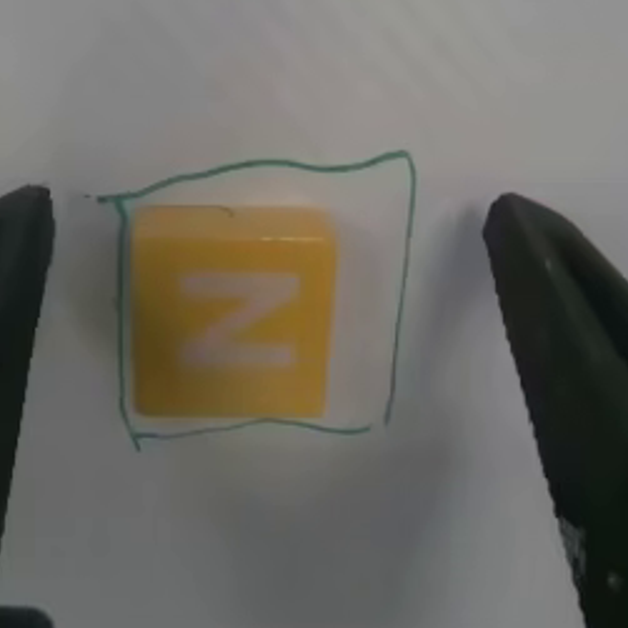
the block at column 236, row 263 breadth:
3 centimeters
